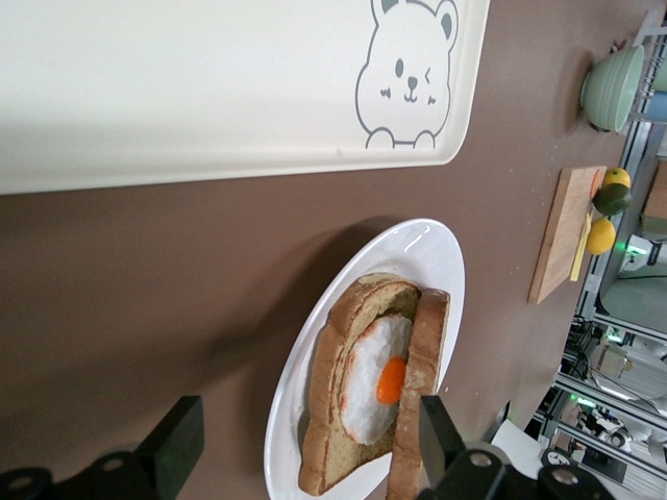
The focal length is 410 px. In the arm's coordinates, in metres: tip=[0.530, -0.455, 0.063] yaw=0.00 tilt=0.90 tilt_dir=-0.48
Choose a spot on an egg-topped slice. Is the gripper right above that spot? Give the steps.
Egg-topped slice: pixel (370, 386)
Spot straight below the gripper: (222, 343)
Offset right in the picture ≈ 0.077 m
Offset up in the picture ≈ -0.064 m
Picture right, in the arm's axes = (cos(yaw), sin(yaw)) = (cos(0.00), sin(0.00)) = (1.000, 0.000)
Picture up, in the arm's axes = (-sin(yaw), cos(yaw)) = (0.000, 1.000)
Move = offset right * picture right + offset up * picture up = 0.077 * (1.000, 0.000) + (-0.064) * (0.000, 1.000) = (0.077, -0.064) m
New position = tip + move = (0.530, -0.455) + (0.077, -0.064) = (0.607, -0.519) m
Length of the move = sqrt(0.077^2 + (-0.064)^2) = 0.100 m
Lined up (within 0.02 m)? 0.100 >= 0.02, so no
